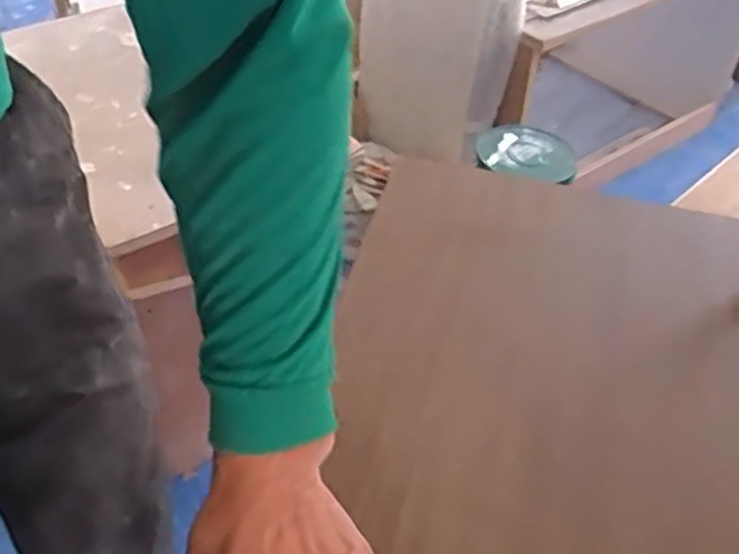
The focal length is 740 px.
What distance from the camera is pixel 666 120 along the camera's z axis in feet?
6.873

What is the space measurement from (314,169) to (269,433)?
0.458ft

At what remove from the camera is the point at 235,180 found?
1.142 ft

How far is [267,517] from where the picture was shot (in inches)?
15.80

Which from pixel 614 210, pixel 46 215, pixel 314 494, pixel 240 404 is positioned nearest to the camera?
pixel 240 404

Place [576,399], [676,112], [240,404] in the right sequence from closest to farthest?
[240,404] → [576,399] → [676,112]

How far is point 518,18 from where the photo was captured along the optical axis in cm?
138.7

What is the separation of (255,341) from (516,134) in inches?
40.28

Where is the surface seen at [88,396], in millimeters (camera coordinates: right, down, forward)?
(-205, 87, 545)

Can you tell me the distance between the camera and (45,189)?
494 millimetres

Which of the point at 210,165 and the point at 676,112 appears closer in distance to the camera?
the point at 210,165

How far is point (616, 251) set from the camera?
0.746 meters

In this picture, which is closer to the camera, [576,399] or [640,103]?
[576,399]

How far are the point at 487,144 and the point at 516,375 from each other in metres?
0.729

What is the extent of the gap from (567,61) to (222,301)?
82.20 inches

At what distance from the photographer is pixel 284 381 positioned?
39.2 centimetres

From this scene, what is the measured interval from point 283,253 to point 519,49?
1.179m

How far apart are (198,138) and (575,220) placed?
535 millimetres

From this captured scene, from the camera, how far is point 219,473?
40.7 cm

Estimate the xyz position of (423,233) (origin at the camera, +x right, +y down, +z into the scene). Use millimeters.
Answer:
(55, -44, 753)

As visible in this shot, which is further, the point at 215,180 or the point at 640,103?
the point at 640,103

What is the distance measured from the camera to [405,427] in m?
0.581

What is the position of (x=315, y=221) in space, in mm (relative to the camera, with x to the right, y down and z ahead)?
(-27, -28, 372)
